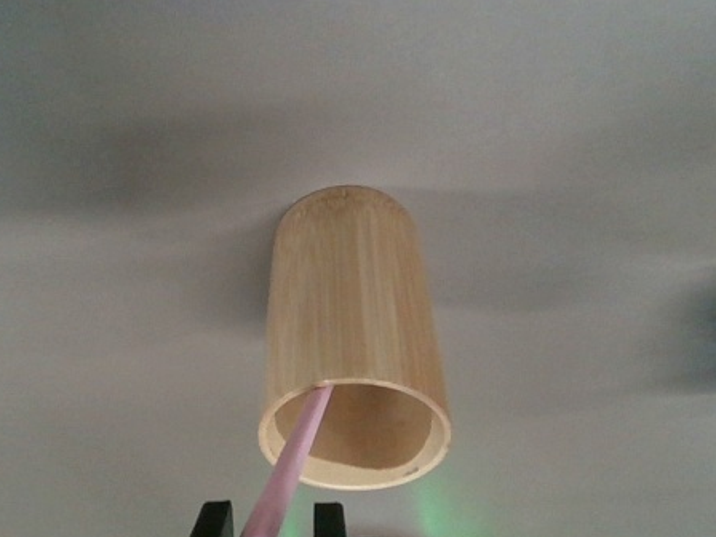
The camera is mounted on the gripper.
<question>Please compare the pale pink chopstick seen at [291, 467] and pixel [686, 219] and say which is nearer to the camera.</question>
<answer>The pale pink chopstick seen at [291, 467].</answer>
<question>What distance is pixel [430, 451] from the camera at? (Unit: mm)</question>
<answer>About 266 millimeters.</answer>
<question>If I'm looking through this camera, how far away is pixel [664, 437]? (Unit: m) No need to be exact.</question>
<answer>Depth: 0.49 meters.</answer>
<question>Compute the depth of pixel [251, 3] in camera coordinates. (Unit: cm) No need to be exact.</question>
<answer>Depth: 26 centimeters.</answer>
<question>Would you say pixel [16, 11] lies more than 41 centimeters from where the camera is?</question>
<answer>no</answer>
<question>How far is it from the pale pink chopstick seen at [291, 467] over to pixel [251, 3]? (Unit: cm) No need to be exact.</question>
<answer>Approximately 19 centimeters.</answer>
